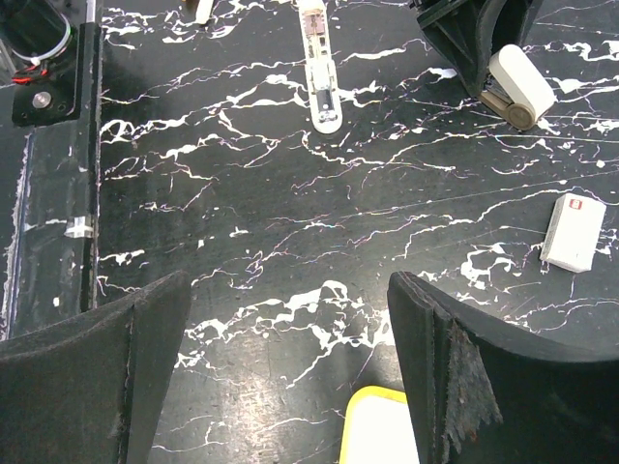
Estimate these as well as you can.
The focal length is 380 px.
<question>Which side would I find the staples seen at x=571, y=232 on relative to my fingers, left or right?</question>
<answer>Right.</answer>
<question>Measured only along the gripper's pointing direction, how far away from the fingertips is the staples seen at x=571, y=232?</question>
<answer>The staples seen at x=571, y=232 is 9.8 centimeters ahead.</answer>
